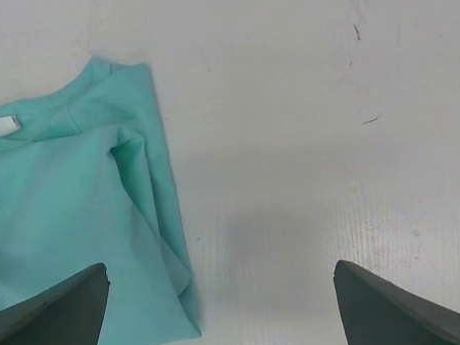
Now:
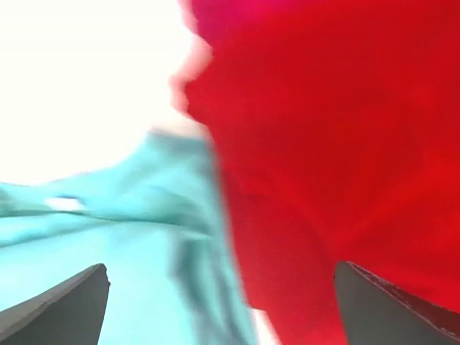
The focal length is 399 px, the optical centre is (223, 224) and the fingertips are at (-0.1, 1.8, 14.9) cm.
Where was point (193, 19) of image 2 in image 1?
out of view
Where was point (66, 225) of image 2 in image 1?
out of view
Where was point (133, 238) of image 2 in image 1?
[66, 152]
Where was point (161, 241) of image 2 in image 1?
[94, 151]
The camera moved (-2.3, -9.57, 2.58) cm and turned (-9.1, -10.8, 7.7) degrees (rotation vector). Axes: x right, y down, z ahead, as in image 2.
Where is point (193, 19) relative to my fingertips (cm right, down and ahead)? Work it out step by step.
In image 1: out of view, so can't triangulate
Estimated depth ≈ 27.2 cm
Right of the camera = (x - centre x) · depth / focal length = (193 - 223) · 27.2 / 399 = -2.0 cm
Down from the camera = (y - centre y) · depth / focal length = (19 - 224) · 27.2 / 399 = -14.0 cm
From the fingertips = (right, down, depth) - fingertips = (-2.0, -14.0, 27.2) - (-0.1, 1.8, 14.9) = (-1.9, -15.8, 12.3) cm
Between the fingers? no
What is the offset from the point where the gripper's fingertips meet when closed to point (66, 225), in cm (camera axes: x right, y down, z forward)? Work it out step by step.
In image 1: out of view, so can't triangulate
Estimated depth ≈ 34.1 cm
Right of the camera = (x - centre x) · depth / focal length = (66 - 223) · 34.1 / 399 = -13.4 cm
Down from the camera = (y - centre y) · depth / focal length = (225 - 224) · 34.1 / 399 = 0.1 cm
From the fingertips = (right, down, depth) - fingertips = (-13.4, 0.1, 34.1) - (-0.1, 1.8, 14.9) = (-13.3, -1.7, 19.2) cm
Between the fingers? no
